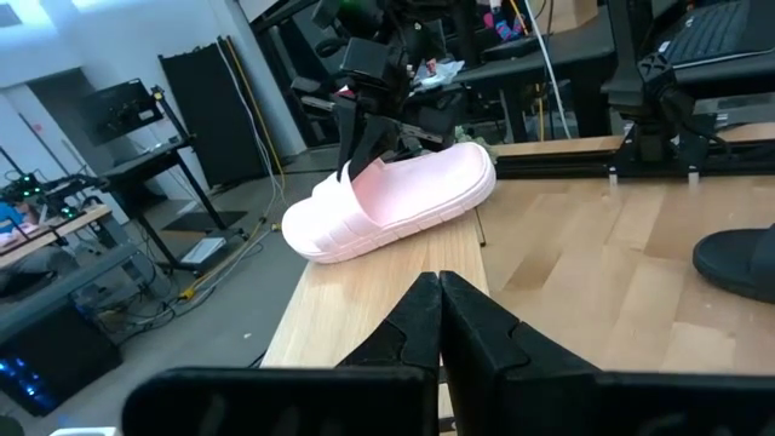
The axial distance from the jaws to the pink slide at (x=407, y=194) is 32.5 centimetres.
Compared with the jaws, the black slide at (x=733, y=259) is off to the right.
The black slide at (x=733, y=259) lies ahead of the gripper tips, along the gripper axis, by 26.2 centimetres.
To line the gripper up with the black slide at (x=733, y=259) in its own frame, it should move 33.7 centimetres right and 11.5 centimetres down.
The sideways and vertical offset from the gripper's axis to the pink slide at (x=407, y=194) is 0.7 centimetres right and 6.4 centimetres down.
